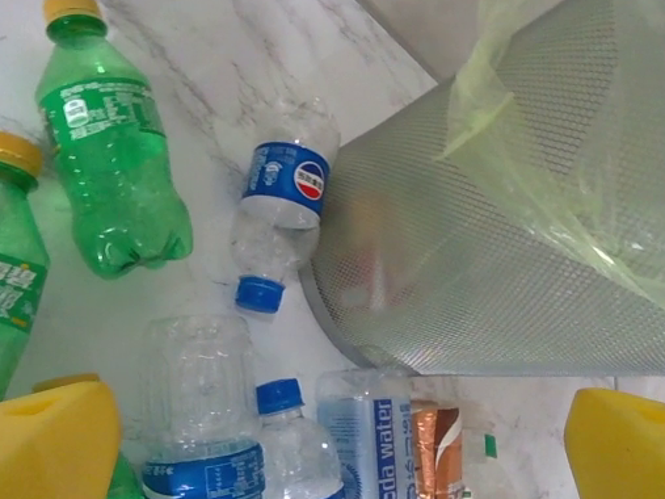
Depth reading at point (99, 184)?
[A] 26.8cm
[B] 45.8cm
A
Depth estimate for point (142, 159), please.
[A] 27.7cm
[B] 12.6cm
[C] 18.7cm
[D] 8.5cm
A
dist point (99, 184) to point (312, 415)?
[A] 37.3cm
[B] 21.7cm
B
Tell me the distance from the viewpoint to point (505, 101).
[A] 25.6cm
[B] 15.8cm
A
How far does point (311, 126) lie from the point of view of this shot?
[A] 65.3cm
[B] 116.4cm
[C] 20.5cm
[D] 36.6cm
D
